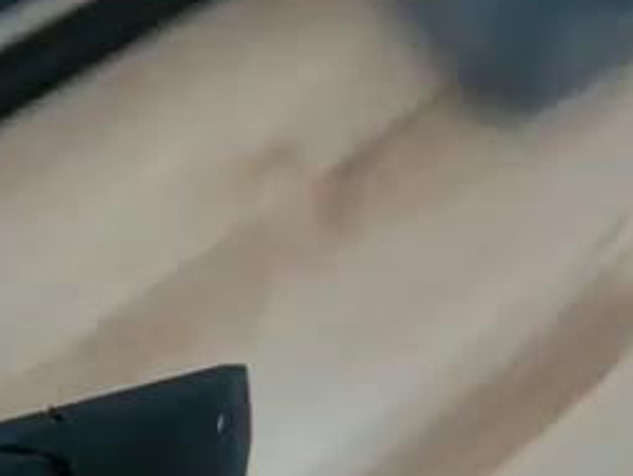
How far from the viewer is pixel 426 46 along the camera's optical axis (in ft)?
1.128

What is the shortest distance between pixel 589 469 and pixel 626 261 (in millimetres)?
83

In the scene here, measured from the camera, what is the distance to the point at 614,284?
0.998 feet

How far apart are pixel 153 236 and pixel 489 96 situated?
0.471ft

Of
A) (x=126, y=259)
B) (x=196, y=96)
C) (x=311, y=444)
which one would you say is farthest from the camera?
(x=196, y=96)

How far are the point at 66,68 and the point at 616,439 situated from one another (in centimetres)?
25.9

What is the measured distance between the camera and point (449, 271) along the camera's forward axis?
12.11 inches

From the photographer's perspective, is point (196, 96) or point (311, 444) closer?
point (311, 444)

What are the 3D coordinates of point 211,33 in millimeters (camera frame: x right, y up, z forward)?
(-44, 87, 356)

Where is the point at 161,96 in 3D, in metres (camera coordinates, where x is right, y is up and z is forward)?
(-0.063, 0.058, 0.343)

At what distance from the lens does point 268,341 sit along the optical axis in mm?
298

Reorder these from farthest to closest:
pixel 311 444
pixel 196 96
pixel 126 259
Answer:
pixel 196 96 > pixel 126 259 > pixel 311 444

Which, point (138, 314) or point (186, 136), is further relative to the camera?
point (186, 136)

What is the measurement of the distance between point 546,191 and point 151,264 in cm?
15.7

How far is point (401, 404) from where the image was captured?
0.941ft

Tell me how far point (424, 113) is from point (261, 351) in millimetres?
120

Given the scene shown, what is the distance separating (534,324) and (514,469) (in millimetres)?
55

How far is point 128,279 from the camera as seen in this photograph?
309 millimetres

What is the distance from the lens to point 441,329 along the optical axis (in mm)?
298

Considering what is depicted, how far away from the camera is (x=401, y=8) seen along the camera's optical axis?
1.146ft

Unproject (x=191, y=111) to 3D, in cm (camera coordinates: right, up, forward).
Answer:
(-5.0, 5.2, 34.0)

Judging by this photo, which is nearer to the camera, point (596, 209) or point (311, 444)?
point (311, 444)

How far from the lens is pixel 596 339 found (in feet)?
0.968
